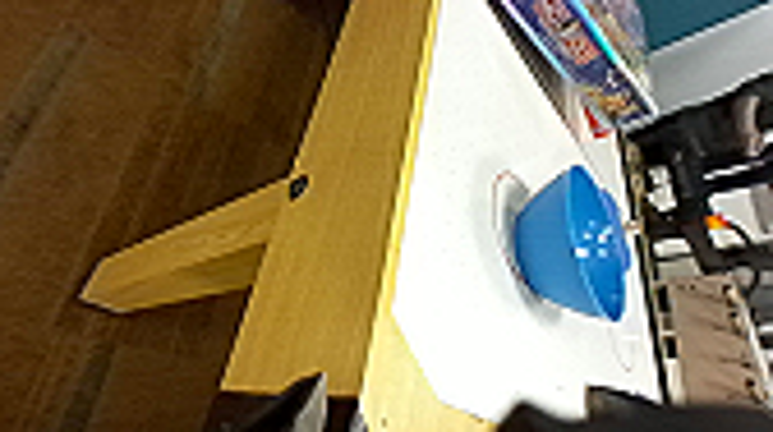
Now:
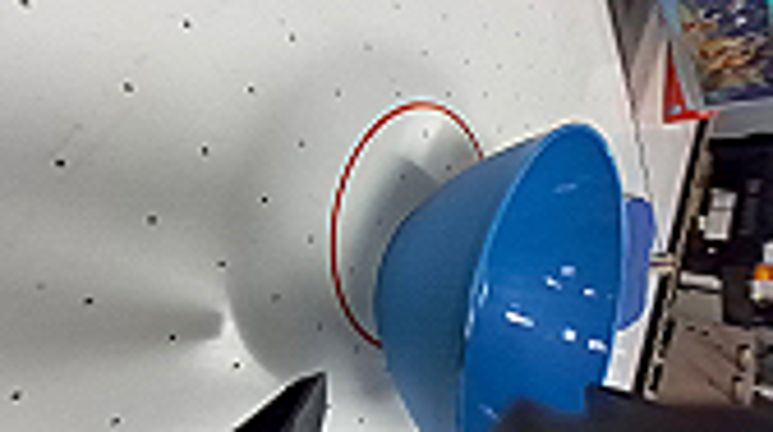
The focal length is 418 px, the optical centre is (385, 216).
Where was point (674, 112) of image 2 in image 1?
[598, 132]
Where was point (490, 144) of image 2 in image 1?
[526, 182]
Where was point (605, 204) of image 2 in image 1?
[591, 191]
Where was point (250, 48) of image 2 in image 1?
[461, 171]
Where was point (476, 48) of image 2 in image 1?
[508, 142]
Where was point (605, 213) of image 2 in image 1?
[592, 195]
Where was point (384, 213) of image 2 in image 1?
[506, 222]
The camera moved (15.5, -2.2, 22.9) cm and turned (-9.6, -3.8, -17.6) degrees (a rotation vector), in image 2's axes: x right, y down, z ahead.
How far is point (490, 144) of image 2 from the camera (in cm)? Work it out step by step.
Match in image 1: (526, 182)
Lens distortion: small
Without the rotation = (526, 182) rotated by (9.6, 3.8, 17.6) degrees = (575, 160)
Shift in x = 575 - 490 = 85 px
Pixels from centre = 575 - 385 = 190 px
Depth = (focal length * move right - pixels from centre * move ahead) / shift = (418 * 15.5 - 190 * 22.9) / 85 = (6479 - 4351) / 85 = 2128 / 85 = 25.0 cm
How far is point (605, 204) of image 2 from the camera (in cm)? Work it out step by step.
Match in image 1: (591, 191)
Lens distortion: small
Without the rotation = (591, 191) rotated by (9.6, 3.8, 17.6) degrees = (638, 190)
Shift in x = 638 - 605 = 33 px
Pixels from centre = 638 - 385 = 253 px
Depth = (focal length * move right - pixels from centre * move ahead) / shift = (418 * 15.5 - 253 * 22.9) / 33 = (6479 - 5793.7) / 33 = 685.3 / 33 = 20.8 cm
